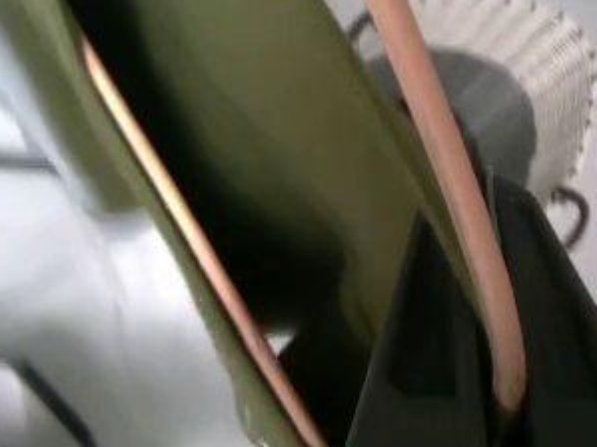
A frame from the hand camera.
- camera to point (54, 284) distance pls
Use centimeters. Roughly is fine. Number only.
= 111
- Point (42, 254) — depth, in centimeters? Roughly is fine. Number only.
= 111
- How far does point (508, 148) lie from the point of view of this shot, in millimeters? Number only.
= 1027
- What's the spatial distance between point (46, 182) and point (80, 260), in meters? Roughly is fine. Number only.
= 0.14
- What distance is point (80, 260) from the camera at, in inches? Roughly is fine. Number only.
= 44
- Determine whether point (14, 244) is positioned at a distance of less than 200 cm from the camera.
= Yes.
